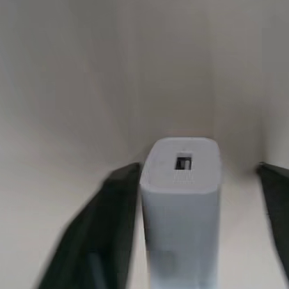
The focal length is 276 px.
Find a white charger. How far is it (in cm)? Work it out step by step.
Location: (181, 219)
Opposite edges: (144, 224), (219, 224)
Size in the image = 219 − 144 = 75 px
Physical size ≈ 2.3 cm
Depth = focal length × physical size ÷ size in the image = 276 × 2.3 ÷ 75 = 8.5 cm
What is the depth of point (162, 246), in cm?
8.6
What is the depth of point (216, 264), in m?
0.093
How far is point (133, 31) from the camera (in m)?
0.088
